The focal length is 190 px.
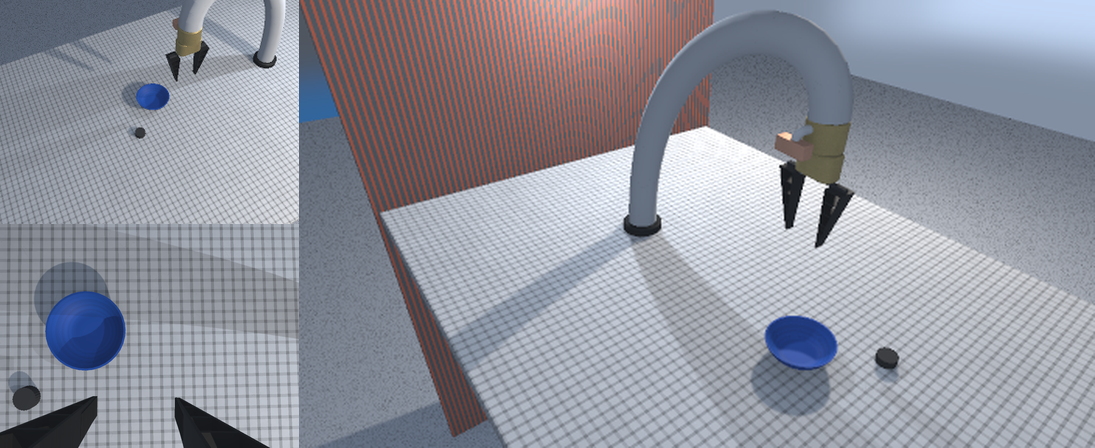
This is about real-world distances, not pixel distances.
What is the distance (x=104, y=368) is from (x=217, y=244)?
290mm

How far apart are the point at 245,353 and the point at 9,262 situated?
1.421 feet

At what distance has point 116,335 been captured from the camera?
1.038 feet

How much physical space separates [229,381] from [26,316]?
14.19 inches

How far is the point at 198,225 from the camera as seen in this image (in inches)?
13.36

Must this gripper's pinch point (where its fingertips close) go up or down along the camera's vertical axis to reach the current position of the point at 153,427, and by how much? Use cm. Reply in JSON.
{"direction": "down", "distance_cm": 9.5}

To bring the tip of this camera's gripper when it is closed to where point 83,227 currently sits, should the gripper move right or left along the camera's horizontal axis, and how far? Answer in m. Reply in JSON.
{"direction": "left", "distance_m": 0.102}

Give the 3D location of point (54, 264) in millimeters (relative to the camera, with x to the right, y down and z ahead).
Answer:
(-162, -122, 330)

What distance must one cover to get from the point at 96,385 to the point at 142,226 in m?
0.284

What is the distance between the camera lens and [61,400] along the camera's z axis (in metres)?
0.323

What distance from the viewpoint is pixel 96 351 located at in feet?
1.056

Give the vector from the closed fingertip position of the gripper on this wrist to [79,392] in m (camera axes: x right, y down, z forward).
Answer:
(-0.106, 0.036, 0.164)

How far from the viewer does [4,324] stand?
32.5 cm

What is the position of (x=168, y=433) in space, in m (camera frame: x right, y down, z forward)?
(0.032, 0.164, 0.325)

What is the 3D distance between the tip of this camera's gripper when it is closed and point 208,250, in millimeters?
297

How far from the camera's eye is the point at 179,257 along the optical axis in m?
0.336

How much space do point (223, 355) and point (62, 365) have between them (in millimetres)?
273

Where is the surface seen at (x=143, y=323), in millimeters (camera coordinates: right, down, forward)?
(-10, -22, 331)

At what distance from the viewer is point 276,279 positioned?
0.339 metres

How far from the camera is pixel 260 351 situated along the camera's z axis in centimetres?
33.4

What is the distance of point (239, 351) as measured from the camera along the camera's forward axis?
333 millimetres

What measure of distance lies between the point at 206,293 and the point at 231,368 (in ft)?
0.446
